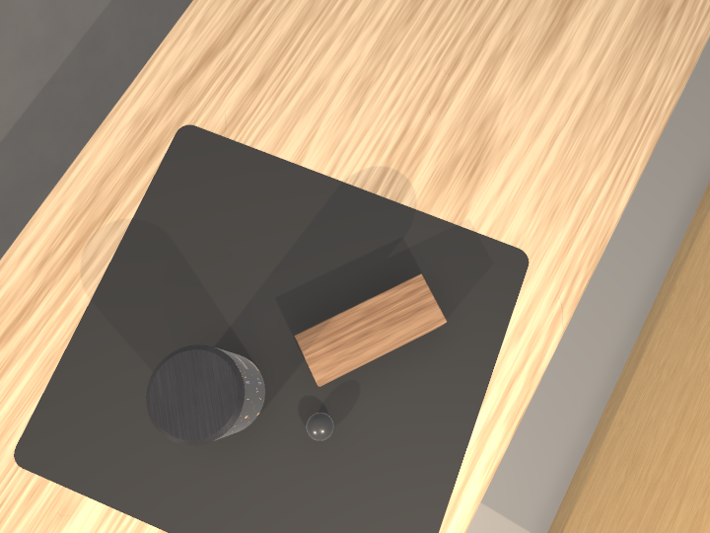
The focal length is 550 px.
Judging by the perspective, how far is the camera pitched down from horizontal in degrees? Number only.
77
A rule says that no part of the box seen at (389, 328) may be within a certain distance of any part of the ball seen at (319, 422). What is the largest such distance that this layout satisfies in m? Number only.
0.02
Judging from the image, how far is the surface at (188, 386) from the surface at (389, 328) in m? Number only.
0.18
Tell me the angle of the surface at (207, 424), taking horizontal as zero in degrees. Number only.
0
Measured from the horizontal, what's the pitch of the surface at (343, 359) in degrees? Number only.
0
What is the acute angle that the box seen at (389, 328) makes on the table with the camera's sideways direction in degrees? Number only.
26
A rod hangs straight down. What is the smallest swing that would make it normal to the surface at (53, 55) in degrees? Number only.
90
